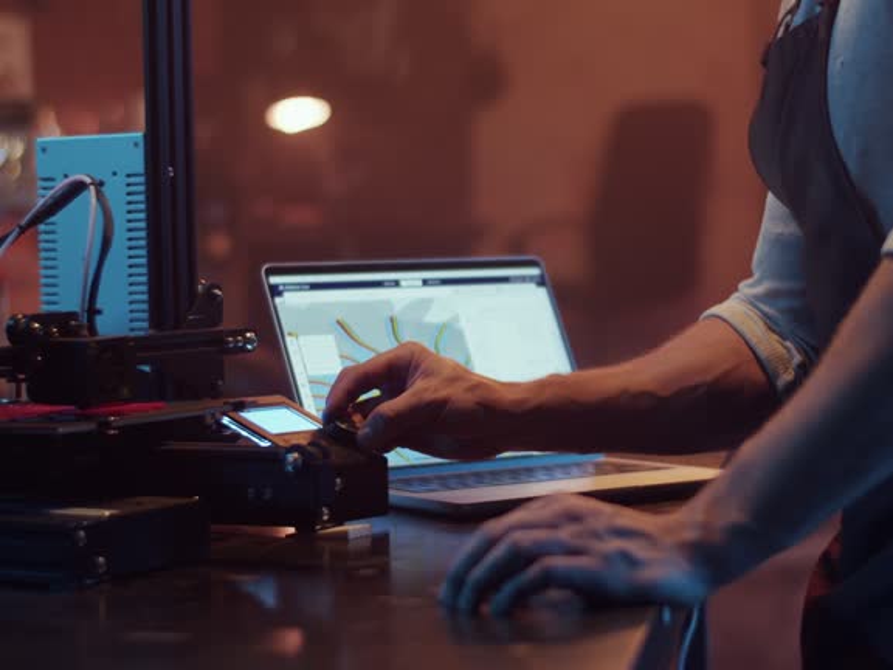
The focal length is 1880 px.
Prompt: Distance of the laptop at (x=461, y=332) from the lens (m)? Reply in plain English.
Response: The laptop at (x=461, y=332) has a depth from the camera of 1.71 m.

